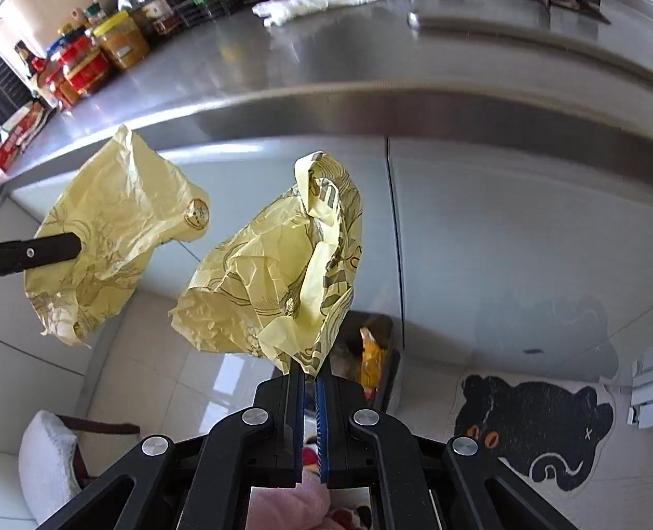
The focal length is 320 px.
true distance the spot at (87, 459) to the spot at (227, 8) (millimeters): 1666
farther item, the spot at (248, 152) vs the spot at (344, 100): spot at (248, 152)
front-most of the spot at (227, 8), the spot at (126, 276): spot at (126, 276)
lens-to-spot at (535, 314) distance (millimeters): 393
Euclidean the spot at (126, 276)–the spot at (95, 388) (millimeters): 1398
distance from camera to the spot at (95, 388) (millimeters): 1074
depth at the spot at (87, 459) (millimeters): 925
